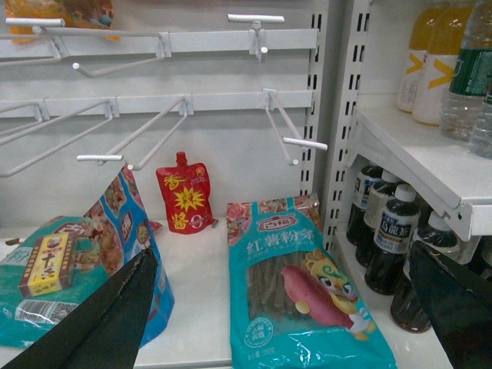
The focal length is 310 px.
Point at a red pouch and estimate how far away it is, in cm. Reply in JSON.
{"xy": [184, 201], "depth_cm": 61.9}
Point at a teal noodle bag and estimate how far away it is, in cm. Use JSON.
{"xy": [296, 293], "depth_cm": 44.5}
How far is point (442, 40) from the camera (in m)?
0.430
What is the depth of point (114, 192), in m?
0.370
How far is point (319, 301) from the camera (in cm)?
43.4
